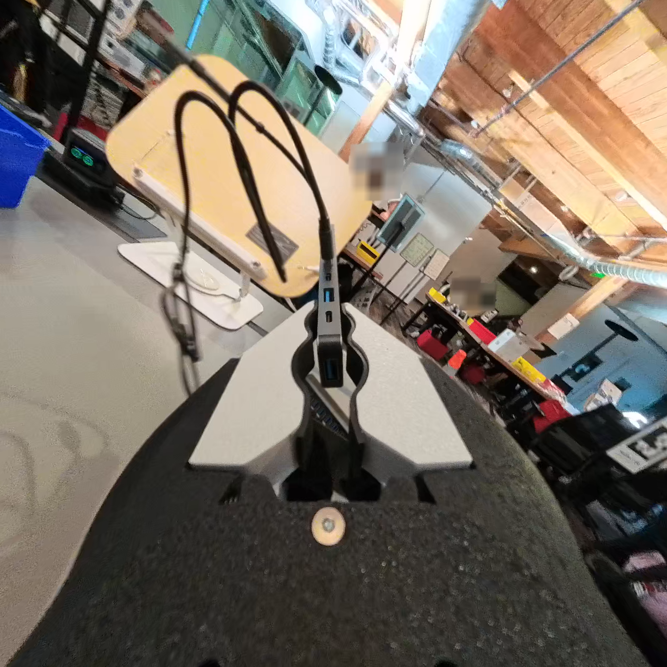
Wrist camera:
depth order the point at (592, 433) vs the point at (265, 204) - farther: the point at (592, 433)
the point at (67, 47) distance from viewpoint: 7 ft
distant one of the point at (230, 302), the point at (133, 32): the point at (133, 32)
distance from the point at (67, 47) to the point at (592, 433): 16 ft
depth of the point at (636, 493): 8 ft
